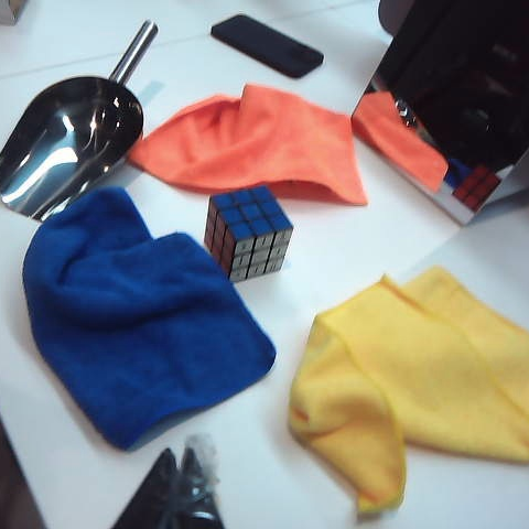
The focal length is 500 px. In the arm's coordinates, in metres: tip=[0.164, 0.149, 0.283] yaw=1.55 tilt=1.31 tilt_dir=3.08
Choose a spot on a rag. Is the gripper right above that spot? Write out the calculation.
Rag: at (139, 313)
Going straight down, the gripper lands: below the picture
Error right in the picture ≈ -0.033 m
Error up in the picture ≈ 0.199 m
Picture right, in the arm's axes = (cos(yaw), sin(yaw)) = (cos(1.55), sin(1.55)) = (0.021, 1.000)
Picture up, in the arm's axes = (-sin(yaw), cos(yaw)) = (-1.000, 0.021)
Move = error right · picture right + error up · picture up = -0.033 · (0.021, 1.000) + 0.199 · (-1.000, 0.021) = (-0.200, -0.029) m
Target = tip + move = (0.164, 0.149) + (-0.200, -0.029) = (-0.036, 0.120) m
Distance to move = √((-0.200)² + (-0.029)²) = 0.202 m
Lined up (within 0.02 m)? 0.202 ≥ 0.02, so no
